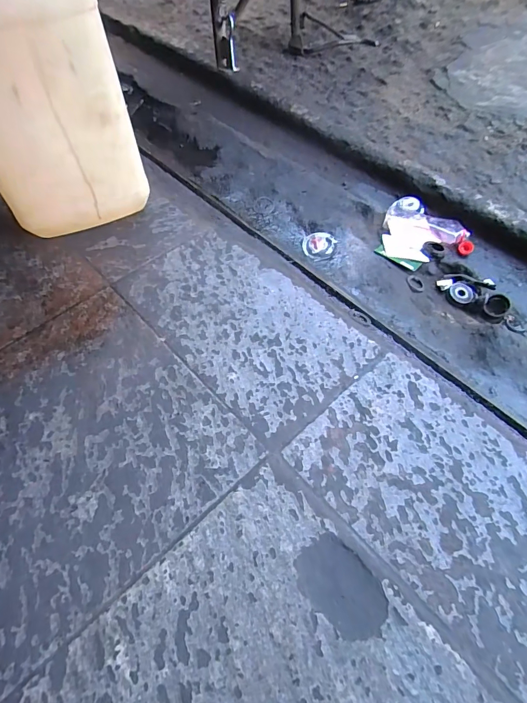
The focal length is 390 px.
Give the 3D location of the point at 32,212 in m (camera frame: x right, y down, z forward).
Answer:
(-0.286, -0.173, 0.481)

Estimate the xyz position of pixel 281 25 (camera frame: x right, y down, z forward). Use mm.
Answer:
(45, -812, 967)

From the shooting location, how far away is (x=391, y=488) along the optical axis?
1.166 feet

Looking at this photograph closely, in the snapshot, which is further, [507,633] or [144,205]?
[144,205]

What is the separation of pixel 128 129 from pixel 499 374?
52.9 cm

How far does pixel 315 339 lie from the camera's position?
44.3cm

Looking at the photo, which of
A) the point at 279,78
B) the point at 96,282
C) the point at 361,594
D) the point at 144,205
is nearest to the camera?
the point at 361,594

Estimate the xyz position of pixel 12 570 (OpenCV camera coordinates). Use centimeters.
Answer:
(-20.9, 18.2, 32.3)

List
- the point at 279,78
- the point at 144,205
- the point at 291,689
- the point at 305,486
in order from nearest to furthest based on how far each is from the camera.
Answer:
1. the point at 291,689
2. the point at 305,486
3. the point at 144,205
4. the point at 279,78

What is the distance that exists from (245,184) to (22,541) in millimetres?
574

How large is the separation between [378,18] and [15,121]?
3.325 ft

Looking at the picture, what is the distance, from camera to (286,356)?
1.412 ft

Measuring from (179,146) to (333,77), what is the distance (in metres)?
0.394

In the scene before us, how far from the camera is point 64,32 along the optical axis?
1.188 feet

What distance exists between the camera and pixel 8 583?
318mm

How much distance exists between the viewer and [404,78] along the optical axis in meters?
0.858

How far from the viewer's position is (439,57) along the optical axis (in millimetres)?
900

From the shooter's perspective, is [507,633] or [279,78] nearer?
[507,633]

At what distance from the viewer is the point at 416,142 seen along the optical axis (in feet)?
2.314

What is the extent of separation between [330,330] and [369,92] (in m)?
0.642

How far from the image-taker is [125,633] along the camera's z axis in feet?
0.981

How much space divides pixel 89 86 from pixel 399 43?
878 millimetres

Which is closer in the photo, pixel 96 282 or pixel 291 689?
pixel 291 689
